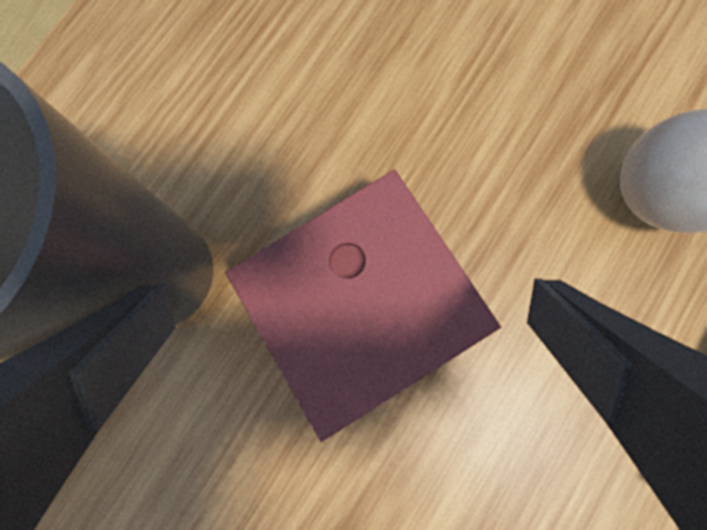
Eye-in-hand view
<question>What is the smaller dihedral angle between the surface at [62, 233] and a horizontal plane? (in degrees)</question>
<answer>84°</answer>
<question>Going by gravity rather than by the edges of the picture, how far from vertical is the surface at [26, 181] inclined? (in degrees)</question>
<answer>6°</answer>
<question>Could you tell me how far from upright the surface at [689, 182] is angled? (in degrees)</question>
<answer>41°</answer>
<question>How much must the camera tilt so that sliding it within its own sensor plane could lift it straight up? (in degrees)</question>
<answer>81°</answer>
